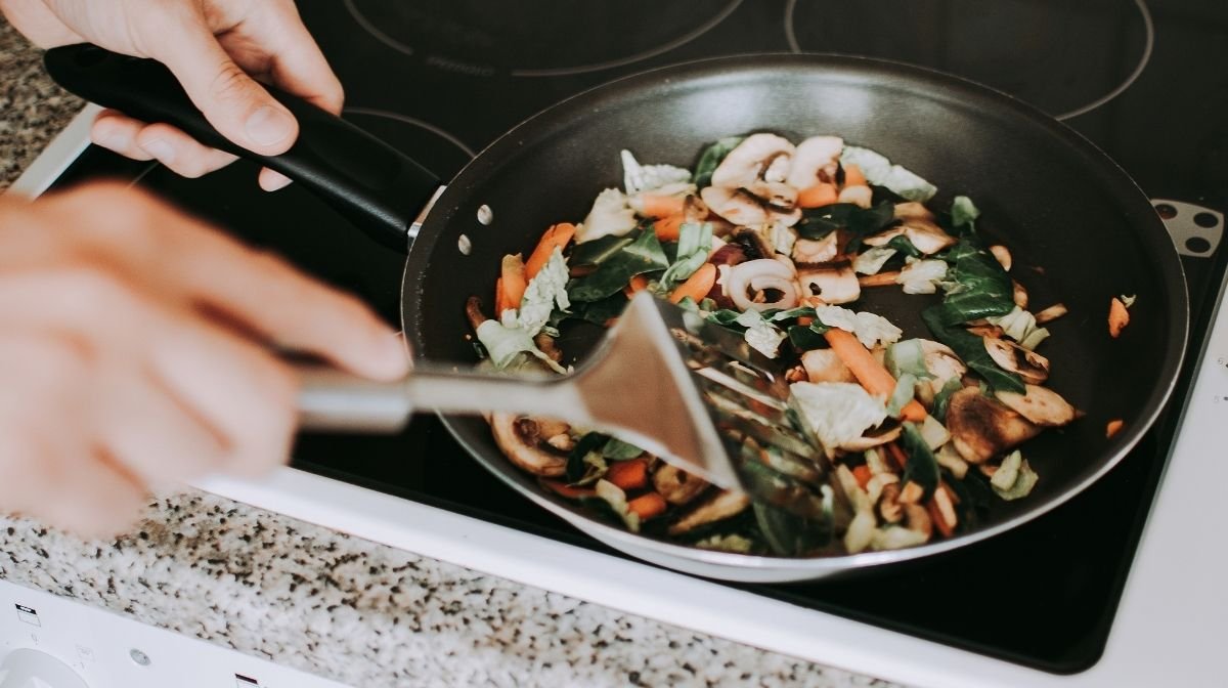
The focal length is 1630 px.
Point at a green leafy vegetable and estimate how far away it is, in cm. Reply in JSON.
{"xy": [846, 221], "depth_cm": 64.4}
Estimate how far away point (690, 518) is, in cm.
53.4
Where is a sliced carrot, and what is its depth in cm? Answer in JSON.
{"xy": [870, 370], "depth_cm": 58.2}
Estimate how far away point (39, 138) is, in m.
0.680
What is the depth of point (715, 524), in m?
0.530
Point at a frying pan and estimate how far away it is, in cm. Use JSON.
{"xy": [786, 98], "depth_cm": 65.7}
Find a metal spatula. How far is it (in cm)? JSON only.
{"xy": [622, 399], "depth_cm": 51.0}
